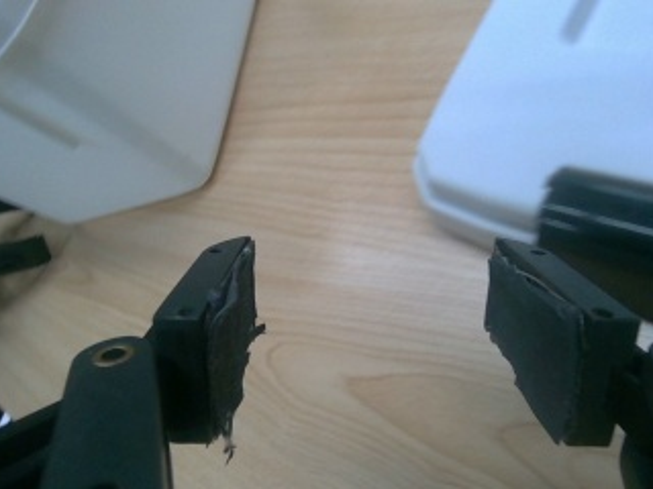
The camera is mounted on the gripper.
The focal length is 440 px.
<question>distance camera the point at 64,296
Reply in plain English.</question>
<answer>From the lens, the point at 64,296 is about 309 millimeters away.</answer>
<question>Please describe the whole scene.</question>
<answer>A black gripper with worn, ragged pads reaches in over a surface with a light wood grain. Pale, smooth items with rounded corners sit at the upper left and upper right, and both look blurry. There are also some dark objects near the left and right edges.</answer>
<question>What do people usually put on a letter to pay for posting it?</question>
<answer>A postage stamp</answer>
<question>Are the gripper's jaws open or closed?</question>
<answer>They are open.</answer>
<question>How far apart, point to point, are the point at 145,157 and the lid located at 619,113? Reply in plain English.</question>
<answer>The distance from the point at 145,157 to the lid located at 619,113 is 210 millimeters.</answer>
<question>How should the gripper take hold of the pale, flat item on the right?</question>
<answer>Approach one of its edges slowly and squeeze gently, so that it isn't pushed across the table.</answer>
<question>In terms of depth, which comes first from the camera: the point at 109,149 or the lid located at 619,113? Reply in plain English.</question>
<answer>Comparing the point at 109,149 with the lid located at 619,113, the nearer to the camera is the lid located at 619,113.</answer>
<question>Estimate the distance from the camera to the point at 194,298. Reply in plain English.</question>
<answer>The estimated depth of the point at 194,298 from the camera is 74 millimeters.</answer>
